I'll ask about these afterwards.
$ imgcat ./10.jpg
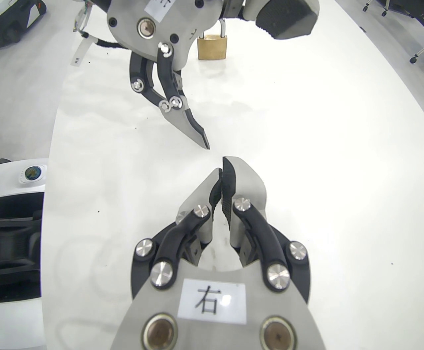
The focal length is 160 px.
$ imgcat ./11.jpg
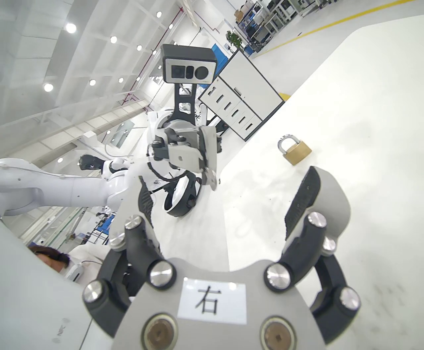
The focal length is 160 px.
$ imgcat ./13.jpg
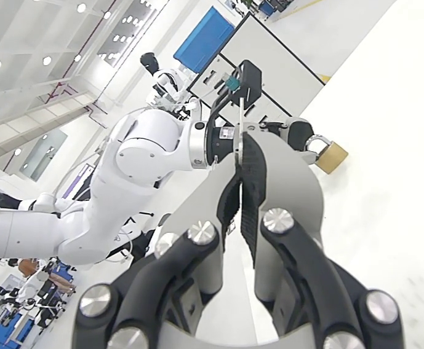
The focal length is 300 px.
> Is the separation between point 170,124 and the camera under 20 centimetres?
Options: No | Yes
No
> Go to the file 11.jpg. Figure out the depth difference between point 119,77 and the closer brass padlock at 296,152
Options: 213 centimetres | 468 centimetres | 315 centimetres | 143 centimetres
468 centimetres
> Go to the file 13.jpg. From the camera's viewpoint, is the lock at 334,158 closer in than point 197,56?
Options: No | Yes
Yes
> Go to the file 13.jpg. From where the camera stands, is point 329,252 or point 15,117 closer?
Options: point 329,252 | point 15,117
point 329,252
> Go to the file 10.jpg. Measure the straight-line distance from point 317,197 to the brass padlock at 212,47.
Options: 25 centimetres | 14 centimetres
25 centimetres
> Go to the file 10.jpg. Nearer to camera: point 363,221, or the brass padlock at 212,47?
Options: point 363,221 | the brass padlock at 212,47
point 363,221
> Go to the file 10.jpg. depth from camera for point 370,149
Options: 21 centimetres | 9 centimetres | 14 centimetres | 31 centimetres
21 centimetres
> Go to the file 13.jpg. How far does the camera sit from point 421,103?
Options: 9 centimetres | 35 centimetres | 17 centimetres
35 centimetres
